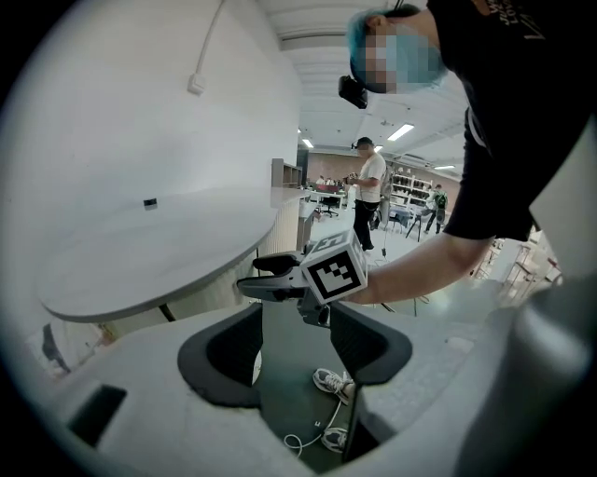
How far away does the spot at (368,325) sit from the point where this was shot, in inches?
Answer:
roughly 2.7 in
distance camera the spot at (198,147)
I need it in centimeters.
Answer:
roughly 58.3 cm
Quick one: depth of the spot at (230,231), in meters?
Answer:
roughly 0.202 m
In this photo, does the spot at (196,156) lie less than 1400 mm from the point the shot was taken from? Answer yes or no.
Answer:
yes
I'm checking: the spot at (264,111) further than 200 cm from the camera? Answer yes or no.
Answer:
no
